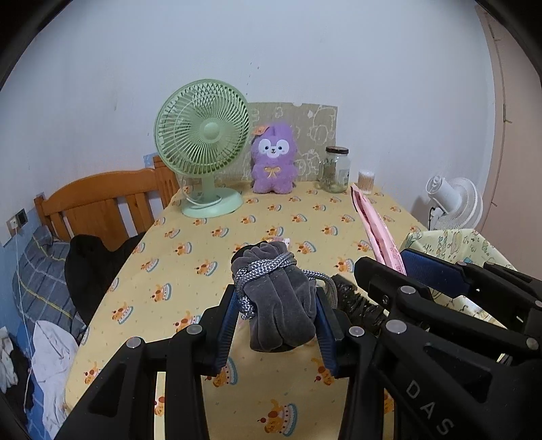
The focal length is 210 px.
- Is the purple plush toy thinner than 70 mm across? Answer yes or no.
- No
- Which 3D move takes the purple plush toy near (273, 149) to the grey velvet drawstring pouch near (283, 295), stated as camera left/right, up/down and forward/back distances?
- 4 mm to the right / 283 mm down / 471 mm back
